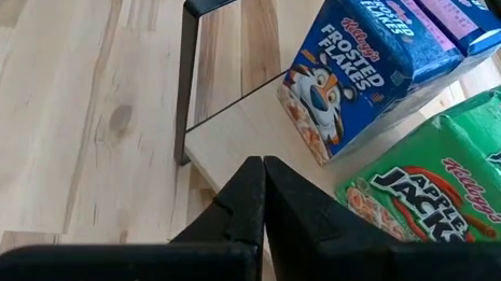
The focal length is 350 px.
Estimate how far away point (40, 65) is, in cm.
32.7
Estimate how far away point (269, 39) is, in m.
0.395
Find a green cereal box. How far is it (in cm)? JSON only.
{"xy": [469, 184], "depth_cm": 16.7}
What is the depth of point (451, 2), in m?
0.203
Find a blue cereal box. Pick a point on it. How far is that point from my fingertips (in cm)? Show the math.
Where the fingertips would meet: at (267, 170), depth ≈ 10.9 cm
Blue cereal box: at (375, 52), depth ≈ 19.4 cm
Forward = object depth − fingertip depth = 19.4 − 10.9 = 8.5 cm
Right of the fingertips ≈ 6.8 cm
Down from the fingertips ≈ -5.1 cm
Straight-line distance = √(forward² + right² + down²) = √(8.5² + 6.8² + (-5.1)²) = 12.0 cm
